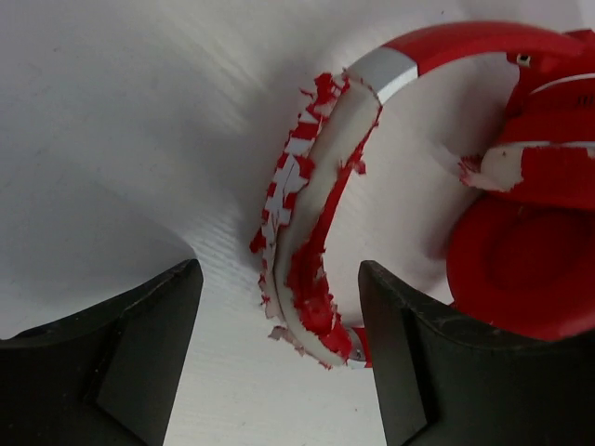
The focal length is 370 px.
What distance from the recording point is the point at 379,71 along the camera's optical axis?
0.11m

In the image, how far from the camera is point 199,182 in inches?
5.42

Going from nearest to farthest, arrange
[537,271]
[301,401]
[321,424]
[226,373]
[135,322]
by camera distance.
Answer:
[135,322] < [537,271] < [226,373] < [301,401] < [321,424]

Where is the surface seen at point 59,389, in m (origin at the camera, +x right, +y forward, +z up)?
(-0.039, 0.061, -0.027)

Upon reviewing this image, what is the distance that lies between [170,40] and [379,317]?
106mm

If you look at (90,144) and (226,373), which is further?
(226,373)

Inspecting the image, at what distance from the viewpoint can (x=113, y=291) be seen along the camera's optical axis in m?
0.14

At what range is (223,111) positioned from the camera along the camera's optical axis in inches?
5.09

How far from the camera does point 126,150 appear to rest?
0.400 feet

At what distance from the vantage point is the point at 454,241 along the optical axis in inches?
8.27

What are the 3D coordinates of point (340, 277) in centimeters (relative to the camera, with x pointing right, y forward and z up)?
(2.7, 19.3, -2.7)

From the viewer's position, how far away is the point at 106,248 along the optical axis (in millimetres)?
134

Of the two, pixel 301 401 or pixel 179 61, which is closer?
pixel 179 61

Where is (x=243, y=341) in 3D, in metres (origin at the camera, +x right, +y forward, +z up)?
(-0.024, 0.185, -0.058)

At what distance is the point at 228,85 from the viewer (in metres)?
0.13

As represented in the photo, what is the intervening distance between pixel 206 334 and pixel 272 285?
0.188ft

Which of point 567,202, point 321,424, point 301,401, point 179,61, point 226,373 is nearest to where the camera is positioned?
point 179,61

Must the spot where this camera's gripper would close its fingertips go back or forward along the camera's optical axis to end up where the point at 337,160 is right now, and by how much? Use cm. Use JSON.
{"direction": "back", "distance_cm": 3.4}

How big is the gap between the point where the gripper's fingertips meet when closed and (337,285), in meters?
0.06

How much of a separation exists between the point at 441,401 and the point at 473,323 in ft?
0.07

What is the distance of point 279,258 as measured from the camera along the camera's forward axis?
128mm

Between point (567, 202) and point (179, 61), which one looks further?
point (567, 202)

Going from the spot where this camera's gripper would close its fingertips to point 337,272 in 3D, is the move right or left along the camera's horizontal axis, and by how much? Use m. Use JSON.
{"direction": "right", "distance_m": 0.030}

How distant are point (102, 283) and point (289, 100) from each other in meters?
0.10

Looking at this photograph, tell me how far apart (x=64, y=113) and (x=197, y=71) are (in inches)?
1.69

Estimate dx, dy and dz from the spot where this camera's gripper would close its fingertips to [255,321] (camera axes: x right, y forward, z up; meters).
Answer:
(-0.012, 0.032, -0.031)
